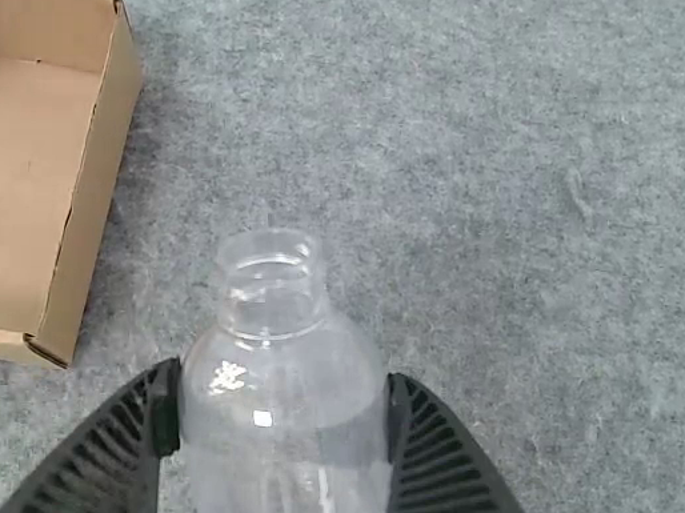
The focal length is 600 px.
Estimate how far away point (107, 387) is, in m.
0.262
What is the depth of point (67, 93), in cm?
30.5
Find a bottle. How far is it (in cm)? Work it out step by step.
Pixel: (284, 403)
Edge pixels: (182, 424), (384, 416)
Span in pixels = √((384 − 182)² + (424 − 416)²) = 202 px
True span ≈ 4.6 cm
Distance from the camera = focal length × true span ÷ span in pixels = 600 × 4.6 ÷ 202 = 13.7 cm
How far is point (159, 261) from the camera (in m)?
0.282
